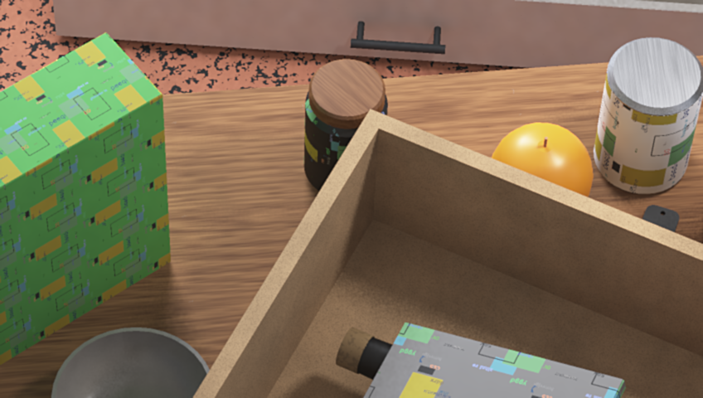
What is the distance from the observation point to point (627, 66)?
2.039 m

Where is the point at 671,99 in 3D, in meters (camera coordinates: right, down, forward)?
(0.238, -0.075, 2.022)

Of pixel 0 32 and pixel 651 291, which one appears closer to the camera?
pixel 651 291

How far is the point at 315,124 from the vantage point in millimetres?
2030

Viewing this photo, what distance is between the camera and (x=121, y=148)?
1.901m

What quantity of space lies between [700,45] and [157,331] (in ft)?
4.102

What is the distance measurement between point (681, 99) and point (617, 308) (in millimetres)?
163

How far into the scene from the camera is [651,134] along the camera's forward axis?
6.687ft

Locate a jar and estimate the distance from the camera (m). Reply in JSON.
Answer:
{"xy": [337, 113], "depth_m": 2.012}

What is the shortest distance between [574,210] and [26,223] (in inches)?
15.42

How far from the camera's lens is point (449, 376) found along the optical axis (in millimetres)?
1910

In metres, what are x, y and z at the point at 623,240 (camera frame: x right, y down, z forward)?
(0.196, 0.030, 1.953)

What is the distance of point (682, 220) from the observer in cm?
209.3

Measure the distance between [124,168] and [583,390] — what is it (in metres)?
0.359

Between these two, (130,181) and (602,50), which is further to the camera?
(602,50)

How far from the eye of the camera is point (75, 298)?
2003 millimetres

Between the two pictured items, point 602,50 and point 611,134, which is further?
point 602,50

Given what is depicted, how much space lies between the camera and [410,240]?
2072mm
